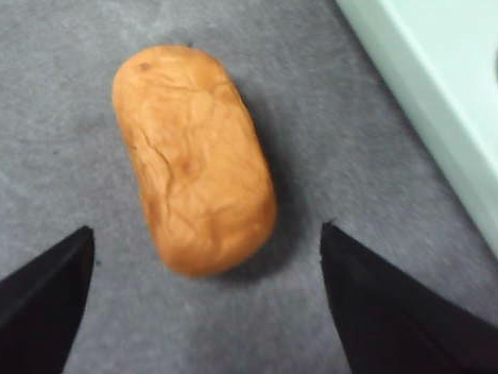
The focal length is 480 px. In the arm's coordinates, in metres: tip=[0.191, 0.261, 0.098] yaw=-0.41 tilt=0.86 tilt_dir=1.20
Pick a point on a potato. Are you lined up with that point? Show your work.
Potato: pixel (205, 186)
Spot straight below the gripper: (212, 270)
Offset right in the picture ≈ -0.002 m
Offset up in the picture ≈ 0.025 m
Picture right, in the arm's axes = (cos(yaw), sin(yaw)) = (cos(-0.41), sin(-0.41)) = (0.917, -0.399)
Picture up, in the arm's axes = (-sin(yaw), cos(yaw)) = (0.399, 0.917)
Move = offset right × picture right + offset up × picture up = -0.002 × (0.917, -0.399) + 0.025 × (0.399, 0.917) = (0.008, 0.024) m
Goal = tip + move = (0.191, 0.261) + (0.008, 0.024) = (0.199, 0.285) m
Distance to move = √(0.008² + 0.024²) = 0.025 m
Lined up (within 0.02 m)? 0.025 ≥ 0.02, so no
